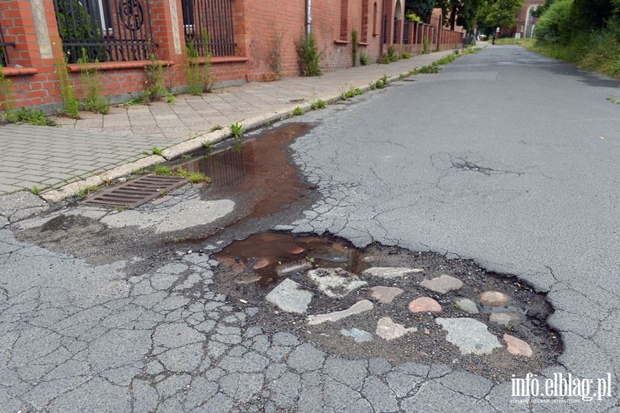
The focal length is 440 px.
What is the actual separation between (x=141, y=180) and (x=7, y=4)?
13.7 feet

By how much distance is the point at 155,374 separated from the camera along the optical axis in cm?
202

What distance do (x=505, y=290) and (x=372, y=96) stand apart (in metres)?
9.02

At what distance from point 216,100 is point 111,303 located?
7.24 metres

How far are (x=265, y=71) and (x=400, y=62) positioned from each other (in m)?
12.6

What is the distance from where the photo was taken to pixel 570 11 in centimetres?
2228

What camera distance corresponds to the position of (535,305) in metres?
2.54

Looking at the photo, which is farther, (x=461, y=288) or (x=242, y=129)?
(x=242, y=129)

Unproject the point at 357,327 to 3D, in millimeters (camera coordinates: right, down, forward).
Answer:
(250, 641, 2340)

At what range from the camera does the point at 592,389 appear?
192 centimetres

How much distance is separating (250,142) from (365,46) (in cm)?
1617

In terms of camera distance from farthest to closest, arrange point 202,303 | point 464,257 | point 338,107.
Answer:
point 338,107 > point 464,257 > point 202,303

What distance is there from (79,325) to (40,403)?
553 mm

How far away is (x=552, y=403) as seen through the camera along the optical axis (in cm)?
186

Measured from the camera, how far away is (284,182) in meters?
4.72

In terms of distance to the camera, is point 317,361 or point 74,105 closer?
point 317,361

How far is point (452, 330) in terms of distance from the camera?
231 cm

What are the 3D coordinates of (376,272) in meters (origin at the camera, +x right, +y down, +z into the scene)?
(0.44, 0.44, 2.89)

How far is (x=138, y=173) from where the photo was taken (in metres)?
5.01

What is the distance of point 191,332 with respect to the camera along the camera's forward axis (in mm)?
2295

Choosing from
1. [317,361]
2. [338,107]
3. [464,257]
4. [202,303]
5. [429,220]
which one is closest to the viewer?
[317,361]

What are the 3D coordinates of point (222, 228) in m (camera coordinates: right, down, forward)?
(-0.71, 0.18, 3.58)
